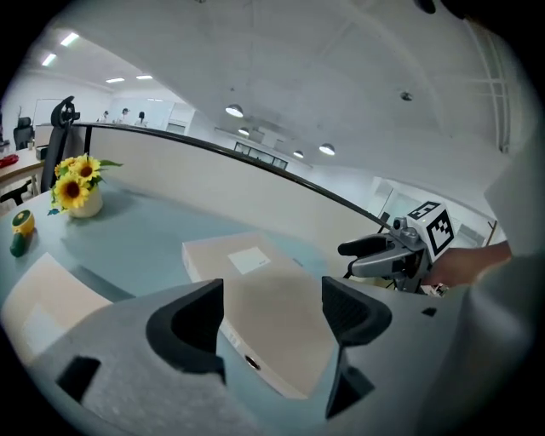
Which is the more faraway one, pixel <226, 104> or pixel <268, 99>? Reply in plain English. The more distant is pixel <226, 104>.
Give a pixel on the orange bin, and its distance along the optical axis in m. I can't see the orange bin here.
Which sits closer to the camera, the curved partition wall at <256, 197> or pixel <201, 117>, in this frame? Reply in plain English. The curved partition wall at <256, 197> is nearer.
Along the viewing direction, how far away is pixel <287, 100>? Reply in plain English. It's 3.23 meters away.
